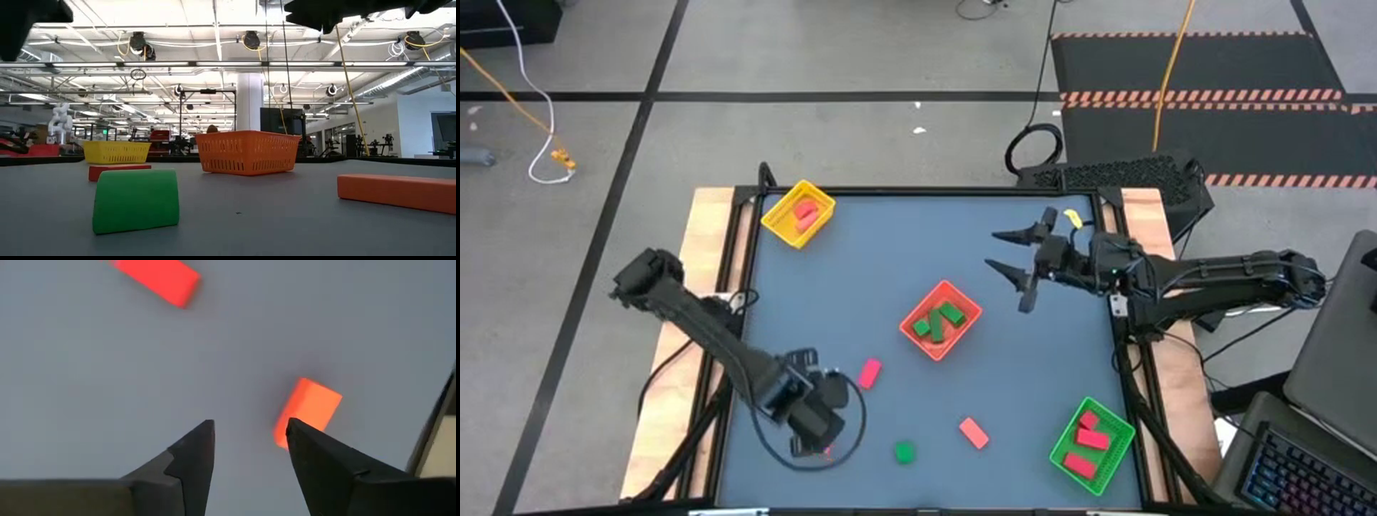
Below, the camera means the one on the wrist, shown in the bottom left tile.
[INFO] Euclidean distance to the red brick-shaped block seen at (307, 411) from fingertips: 10.6 centimeters
